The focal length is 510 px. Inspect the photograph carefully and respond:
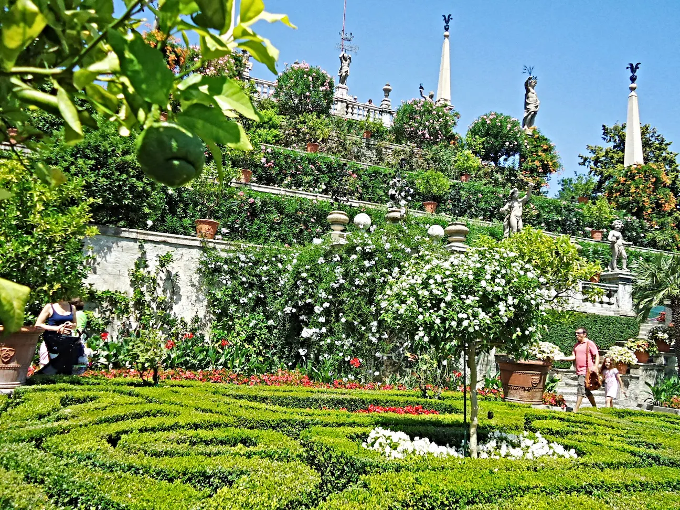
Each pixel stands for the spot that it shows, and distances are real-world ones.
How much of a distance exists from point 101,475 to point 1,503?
2.64 ft

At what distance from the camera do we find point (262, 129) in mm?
18047

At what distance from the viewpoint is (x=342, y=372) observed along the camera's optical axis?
9.14 meters

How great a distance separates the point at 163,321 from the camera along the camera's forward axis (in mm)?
9242

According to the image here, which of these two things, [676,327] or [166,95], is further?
[676,327]

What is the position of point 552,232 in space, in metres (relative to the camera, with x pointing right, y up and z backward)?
(7.69, 0.82, -18.27)

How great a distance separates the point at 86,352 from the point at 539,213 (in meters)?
15.7

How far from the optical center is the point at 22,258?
596 cm

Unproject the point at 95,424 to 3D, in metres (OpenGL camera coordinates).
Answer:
(-2.18, -1.51, -4.52)

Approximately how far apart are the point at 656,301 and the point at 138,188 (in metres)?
11.0

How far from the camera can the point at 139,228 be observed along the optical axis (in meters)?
9.61

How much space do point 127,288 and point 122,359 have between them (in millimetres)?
1444

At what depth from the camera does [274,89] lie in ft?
72.3

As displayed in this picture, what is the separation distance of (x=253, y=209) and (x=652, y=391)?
9217 millimetres

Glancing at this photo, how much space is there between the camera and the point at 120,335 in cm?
884

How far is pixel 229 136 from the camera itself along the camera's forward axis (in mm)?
792

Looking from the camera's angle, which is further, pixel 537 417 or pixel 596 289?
pixel 596 289

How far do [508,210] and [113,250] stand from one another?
9.04 meters

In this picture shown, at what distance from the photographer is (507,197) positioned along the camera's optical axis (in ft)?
60.5

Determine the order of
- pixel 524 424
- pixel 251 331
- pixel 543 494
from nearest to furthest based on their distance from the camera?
pixel 543 494 → pixel 524 424 → pixel 251 331

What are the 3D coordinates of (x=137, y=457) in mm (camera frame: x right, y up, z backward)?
(-1528, -1524, -3809)

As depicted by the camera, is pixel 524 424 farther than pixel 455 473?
Yes

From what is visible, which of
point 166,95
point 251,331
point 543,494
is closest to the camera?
point 166,95
